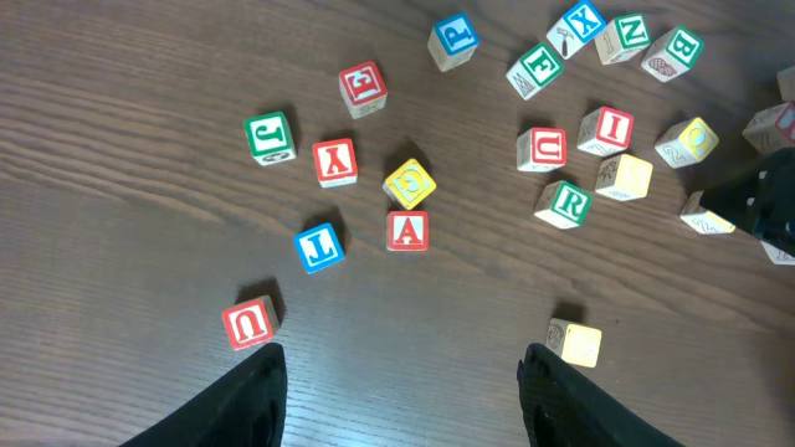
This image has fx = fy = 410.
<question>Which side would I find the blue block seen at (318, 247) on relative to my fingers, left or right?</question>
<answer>left</answer>
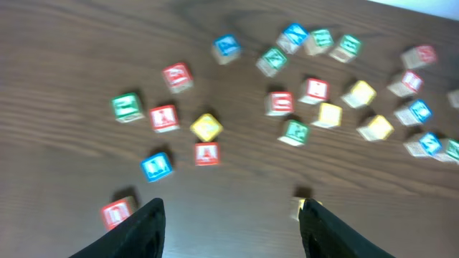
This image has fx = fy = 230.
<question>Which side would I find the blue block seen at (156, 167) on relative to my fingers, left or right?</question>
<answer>left</answer>
